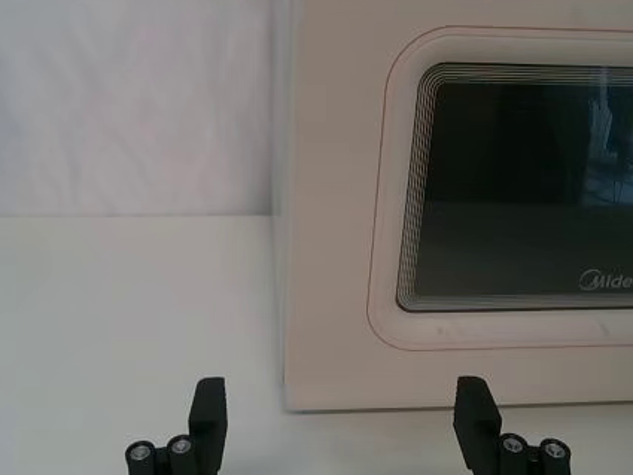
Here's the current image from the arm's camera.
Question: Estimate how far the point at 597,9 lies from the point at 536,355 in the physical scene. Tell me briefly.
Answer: Just about 17.5 centimeters.

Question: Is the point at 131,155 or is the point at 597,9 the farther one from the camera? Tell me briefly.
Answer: Farther: the point at 131,155

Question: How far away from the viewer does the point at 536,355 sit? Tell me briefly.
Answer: Depth: 31.6 centimeters.

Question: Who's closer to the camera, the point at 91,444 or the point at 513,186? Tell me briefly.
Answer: Should be the point at 513,186.

